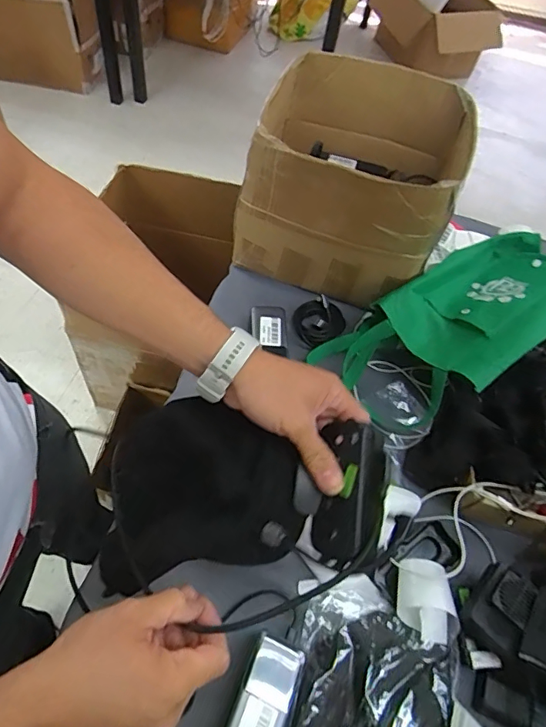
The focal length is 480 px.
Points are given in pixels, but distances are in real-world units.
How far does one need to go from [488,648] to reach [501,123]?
2615mm

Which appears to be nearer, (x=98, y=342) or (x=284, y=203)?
(x=284, y=203)

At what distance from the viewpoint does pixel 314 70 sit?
74.8cm

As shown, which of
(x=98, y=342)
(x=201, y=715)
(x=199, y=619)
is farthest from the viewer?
(x=98, y=342)

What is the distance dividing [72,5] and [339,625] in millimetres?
2454

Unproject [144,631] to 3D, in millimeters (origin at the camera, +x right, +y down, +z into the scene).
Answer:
(-90, 182, 342)

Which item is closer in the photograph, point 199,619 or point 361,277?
point 199,619

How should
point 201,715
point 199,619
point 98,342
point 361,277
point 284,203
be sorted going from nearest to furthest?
point 199,619 → point 201,715 → point 284,203 → point 361,277 → point 98,342

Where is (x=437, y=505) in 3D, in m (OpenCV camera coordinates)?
(0.207, 0.175, 0.655)

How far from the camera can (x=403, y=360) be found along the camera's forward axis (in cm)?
76.2

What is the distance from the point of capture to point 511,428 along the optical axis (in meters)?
0.627

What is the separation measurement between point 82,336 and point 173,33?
2.026m

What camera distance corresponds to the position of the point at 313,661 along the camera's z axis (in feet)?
1.810

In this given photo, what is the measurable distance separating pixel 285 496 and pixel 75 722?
196 millimetres

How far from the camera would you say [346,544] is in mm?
376

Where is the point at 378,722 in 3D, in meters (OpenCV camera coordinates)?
(0.102, 0.354, 0.528)

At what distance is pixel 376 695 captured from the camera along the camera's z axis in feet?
1.767

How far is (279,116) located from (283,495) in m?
0.691

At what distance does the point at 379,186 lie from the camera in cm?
58.9

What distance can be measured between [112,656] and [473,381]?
488 millimetres

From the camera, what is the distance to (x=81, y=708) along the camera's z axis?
305 mm

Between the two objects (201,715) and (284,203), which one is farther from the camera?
(284,203)

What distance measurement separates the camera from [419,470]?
66.8cm
